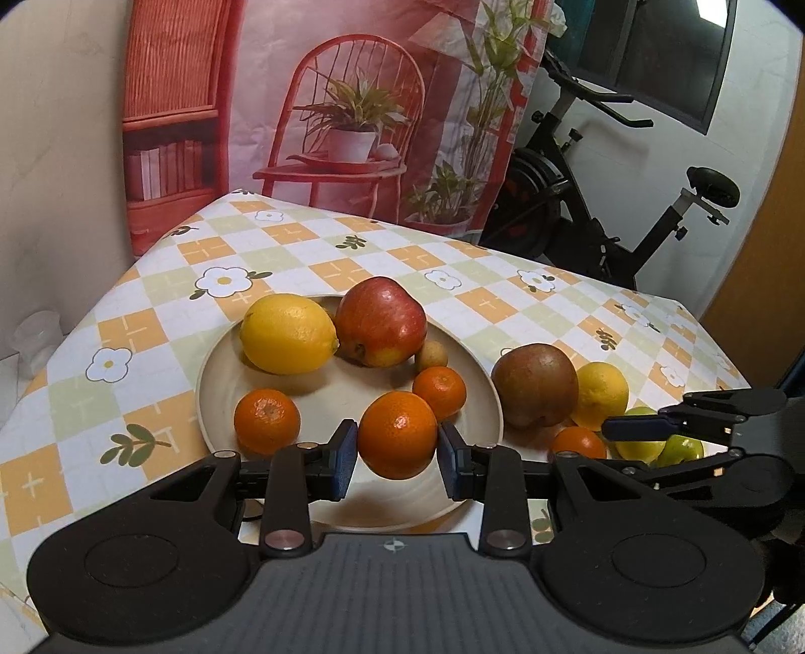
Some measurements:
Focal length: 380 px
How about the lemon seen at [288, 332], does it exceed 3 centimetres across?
Yep

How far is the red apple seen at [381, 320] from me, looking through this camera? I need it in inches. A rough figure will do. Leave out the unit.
10

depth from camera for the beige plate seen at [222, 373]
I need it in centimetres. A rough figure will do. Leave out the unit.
22

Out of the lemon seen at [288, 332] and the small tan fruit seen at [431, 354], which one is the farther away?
small tan fruit

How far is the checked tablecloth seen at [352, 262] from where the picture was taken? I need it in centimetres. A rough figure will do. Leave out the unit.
40

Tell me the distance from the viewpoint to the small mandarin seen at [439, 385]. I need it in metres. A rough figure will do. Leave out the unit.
0.24

